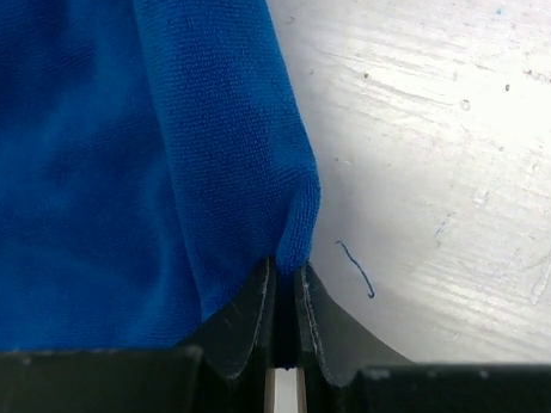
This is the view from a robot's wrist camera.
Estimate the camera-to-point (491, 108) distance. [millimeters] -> 153
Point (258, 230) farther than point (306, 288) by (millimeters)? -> 28
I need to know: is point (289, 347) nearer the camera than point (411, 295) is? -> Yep
